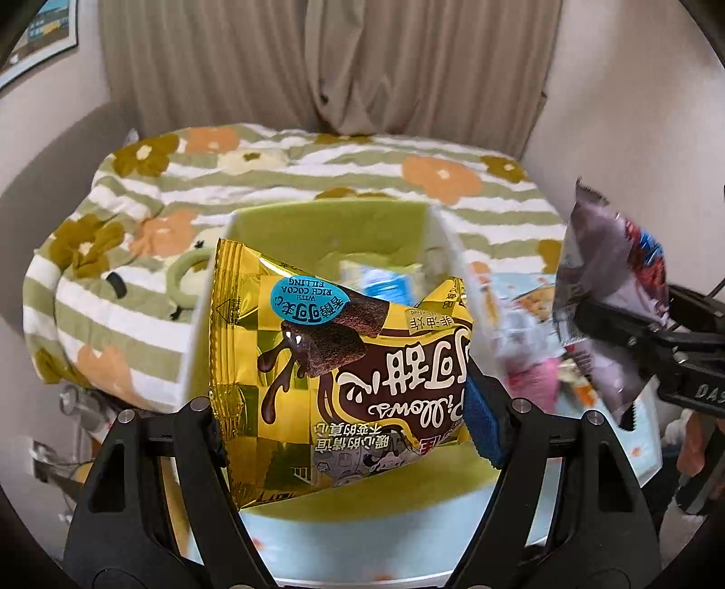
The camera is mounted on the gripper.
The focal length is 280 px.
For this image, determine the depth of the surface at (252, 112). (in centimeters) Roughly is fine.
The camera is 109 cm from the surface at (252, 112).
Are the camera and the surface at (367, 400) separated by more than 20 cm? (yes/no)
no
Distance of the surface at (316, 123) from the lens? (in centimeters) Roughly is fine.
Maybe 118 cm.
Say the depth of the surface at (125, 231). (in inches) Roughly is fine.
I'd estimate 25 in.
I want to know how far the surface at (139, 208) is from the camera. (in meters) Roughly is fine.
Roughly 0.69 m from the viewpoint.
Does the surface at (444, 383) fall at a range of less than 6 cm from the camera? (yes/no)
no
